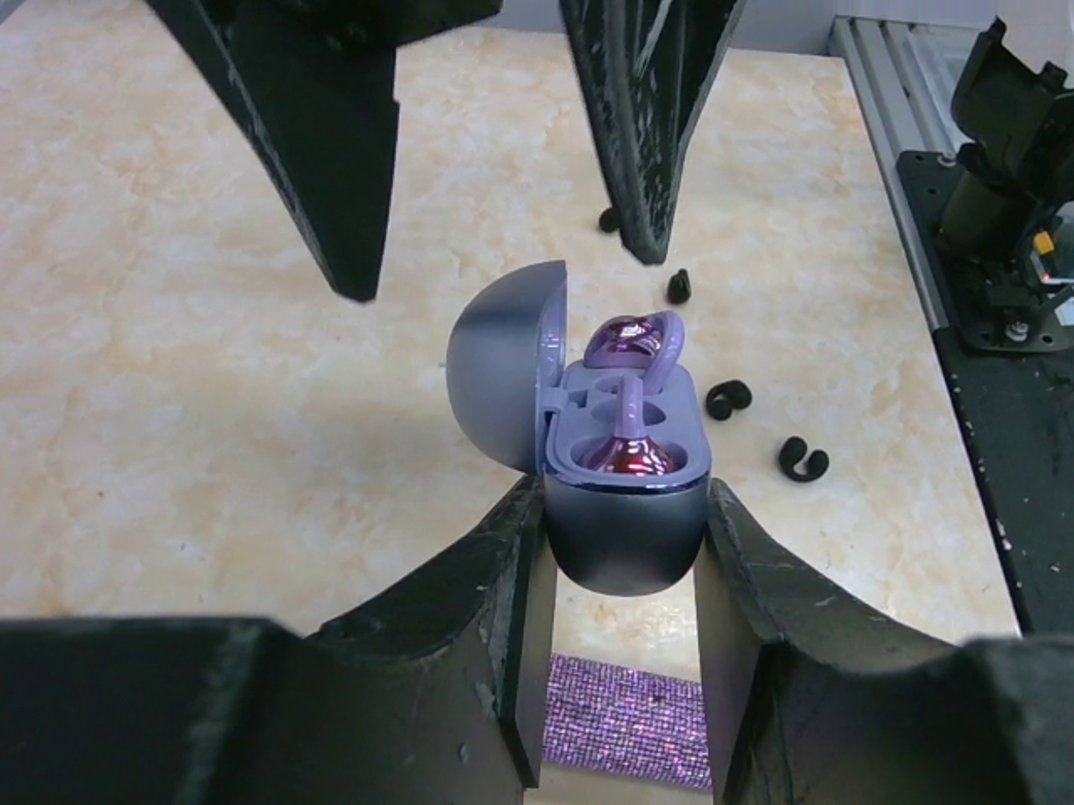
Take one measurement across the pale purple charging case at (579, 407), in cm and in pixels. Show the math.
Real size ≈ 5.9 cm
Endpoints: (492, 285), (690, 562)
Size in the image = √((690 - 492)² + (562 - 285)²) = 340 px
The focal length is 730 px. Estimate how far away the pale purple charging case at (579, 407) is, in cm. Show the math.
Distance = focal length · real size / size in the image = 730 · 5.9 / 340 = 12.7 cm
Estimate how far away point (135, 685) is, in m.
0.033
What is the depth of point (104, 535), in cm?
34.5
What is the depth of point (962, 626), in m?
0.355
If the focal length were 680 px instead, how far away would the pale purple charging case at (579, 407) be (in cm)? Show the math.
Distance = focal length · real size / size in the image = 680 · 5.9 / 340 = 11.8 cm
